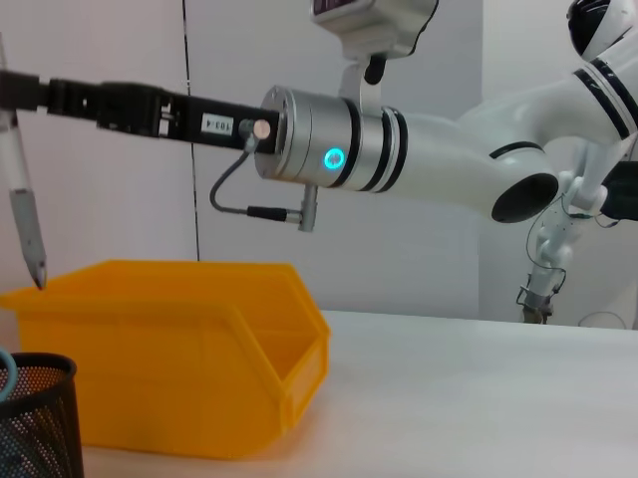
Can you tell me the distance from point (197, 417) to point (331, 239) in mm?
449

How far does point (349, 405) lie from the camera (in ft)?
1.723

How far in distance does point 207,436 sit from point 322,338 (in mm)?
127

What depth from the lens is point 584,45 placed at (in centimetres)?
187.4

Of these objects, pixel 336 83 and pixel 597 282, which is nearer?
pixel 336 83

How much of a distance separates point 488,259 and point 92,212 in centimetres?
171.5

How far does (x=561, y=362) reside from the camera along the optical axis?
61.8 cm

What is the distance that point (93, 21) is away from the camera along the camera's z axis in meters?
0.654

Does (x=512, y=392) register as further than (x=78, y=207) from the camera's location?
No

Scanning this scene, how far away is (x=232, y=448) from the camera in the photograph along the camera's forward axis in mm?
429

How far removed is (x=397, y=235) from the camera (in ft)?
2.694

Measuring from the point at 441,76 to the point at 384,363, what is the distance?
1.249ft

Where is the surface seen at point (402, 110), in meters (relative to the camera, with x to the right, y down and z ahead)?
(0.118, -0.174, 0.798)

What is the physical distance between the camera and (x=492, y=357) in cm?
64.0

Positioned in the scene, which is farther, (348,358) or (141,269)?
(348,358)

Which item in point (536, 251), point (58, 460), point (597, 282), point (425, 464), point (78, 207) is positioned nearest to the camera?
point (58, 460)

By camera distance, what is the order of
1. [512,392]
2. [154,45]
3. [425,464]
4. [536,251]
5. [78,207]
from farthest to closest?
[536,251]
[154,45]
[78,207]
[512,392]
[425,464]

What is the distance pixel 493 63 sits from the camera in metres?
2.038

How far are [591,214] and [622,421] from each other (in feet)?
4.958

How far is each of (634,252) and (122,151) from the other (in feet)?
6.415

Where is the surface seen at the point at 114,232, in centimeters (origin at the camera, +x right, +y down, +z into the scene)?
(-22.6, -1.1, 69.6)

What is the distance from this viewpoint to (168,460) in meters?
0.439

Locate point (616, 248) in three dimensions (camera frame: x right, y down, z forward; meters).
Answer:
(1.060, 0.022, 2.140)
